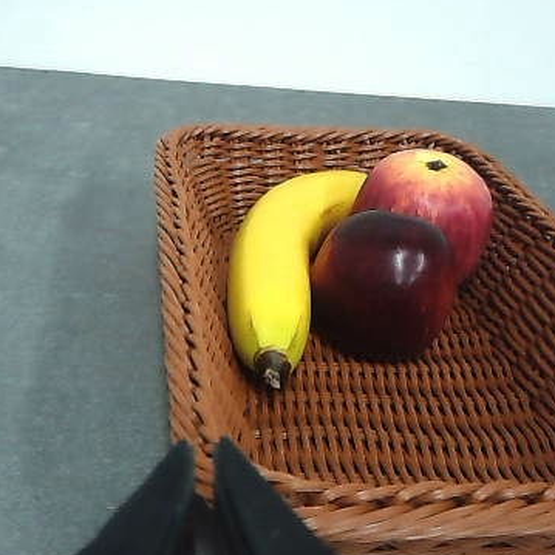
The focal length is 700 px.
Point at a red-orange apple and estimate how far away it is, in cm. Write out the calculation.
Pixel: (429, 190)
Edge pixels: (379, 163), (486, 245)
Size in the image = sqrt((486 - 379)^2 + (245 - 163)^2) = 135 px
Physical size ≈ 6.7 cm
Distance from the camera = focal length * physical size / size in the image = 700 * 6.7 / 135 = 34.7 cm
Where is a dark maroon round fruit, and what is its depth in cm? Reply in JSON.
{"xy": [385, 277], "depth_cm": 30.2}
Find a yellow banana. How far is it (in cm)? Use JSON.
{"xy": [274, 268], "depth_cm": 32.1}
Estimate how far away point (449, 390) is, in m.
0.32
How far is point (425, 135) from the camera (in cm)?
43.5
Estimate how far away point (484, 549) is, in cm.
24.2
